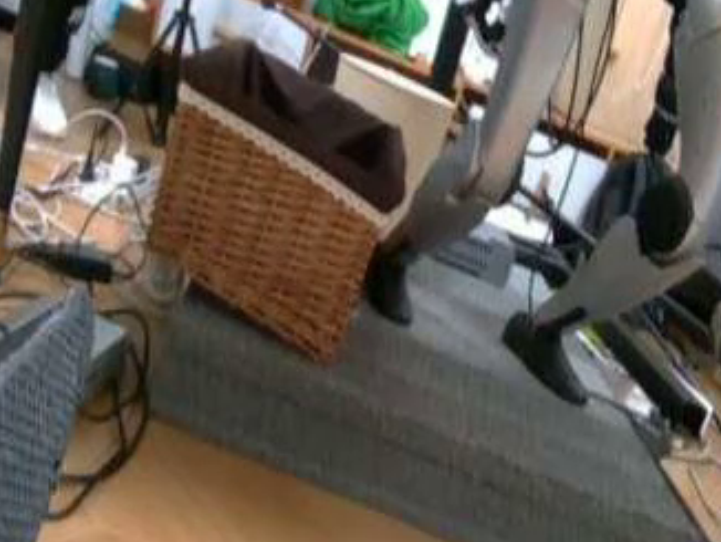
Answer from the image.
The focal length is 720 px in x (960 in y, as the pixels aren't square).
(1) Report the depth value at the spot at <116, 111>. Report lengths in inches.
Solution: 85.1
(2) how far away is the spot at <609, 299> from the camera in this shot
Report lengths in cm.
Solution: 118.5
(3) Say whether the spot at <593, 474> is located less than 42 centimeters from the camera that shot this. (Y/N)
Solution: N
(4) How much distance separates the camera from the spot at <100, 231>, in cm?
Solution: 138.5
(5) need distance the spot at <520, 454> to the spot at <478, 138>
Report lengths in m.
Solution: 0.342
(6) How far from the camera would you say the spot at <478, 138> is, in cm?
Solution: 105.2
